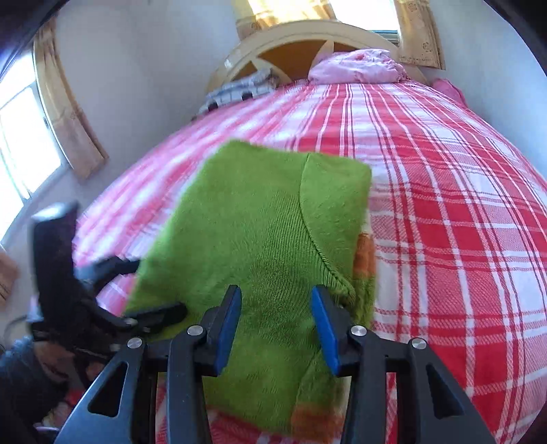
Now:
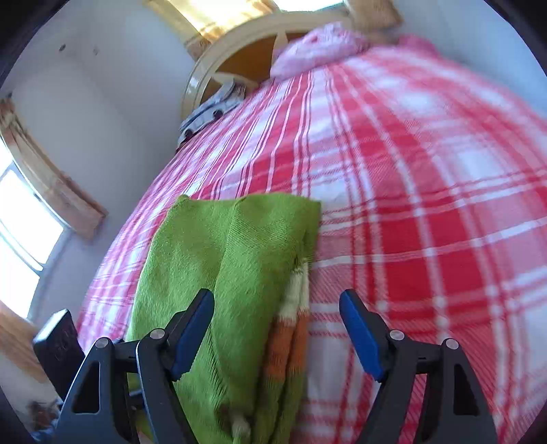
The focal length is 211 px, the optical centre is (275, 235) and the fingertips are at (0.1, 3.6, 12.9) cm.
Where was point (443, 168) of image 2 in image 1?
[458, 179]
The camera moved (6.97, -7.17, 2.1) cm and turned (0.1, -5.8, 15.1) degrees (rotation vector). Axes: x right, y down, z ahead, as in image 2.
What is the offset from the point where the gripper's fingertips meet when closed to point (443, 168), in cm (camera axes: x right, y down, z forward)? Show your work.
Match in image 1: (458, 179)
Lens distortion: too large to triangulate
Depth by eye ≈ 14.4 cm
Right of the camera ≈ 15.9 cm
Down from the camera ≈ -6.3 cm
Offset = (right, down, depth) − fingertips = (15.9, -6.3, 14.4) − (0.1, 3.6, 12.9) = (15.8, -9.9, 1.5) cm
Between the fingers? no
